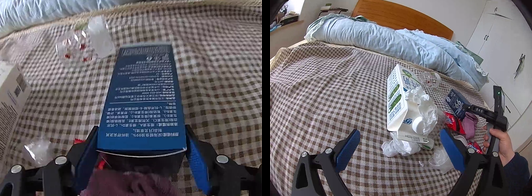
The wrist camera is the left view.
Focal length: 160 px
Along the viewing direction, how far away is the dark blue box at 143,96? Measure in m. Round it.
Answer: The dark blue box at 143,96 sits about 0.12 m away.
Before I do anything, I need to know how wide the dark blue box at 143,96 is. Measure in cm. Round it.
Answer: roughly 6 cm
